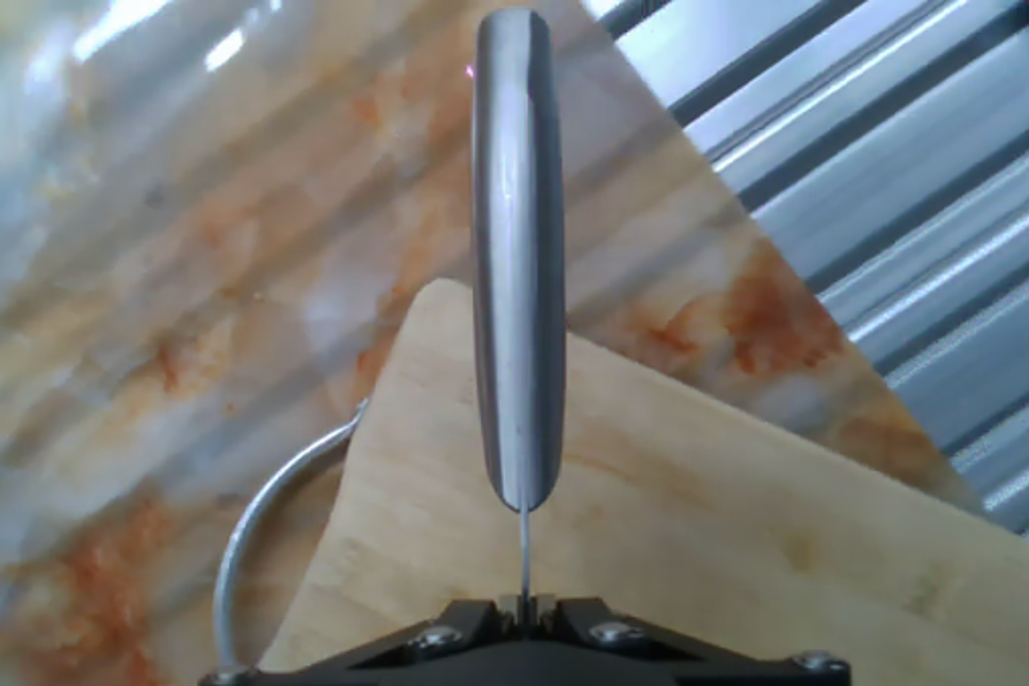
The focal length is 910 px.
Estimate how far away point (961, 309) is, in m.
0.335
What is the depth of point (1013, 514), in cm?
33.8
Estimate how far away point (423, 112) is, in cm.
33.2
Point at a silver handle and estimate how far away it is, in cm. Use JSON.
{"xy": [518, 124], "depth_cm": 15.2}
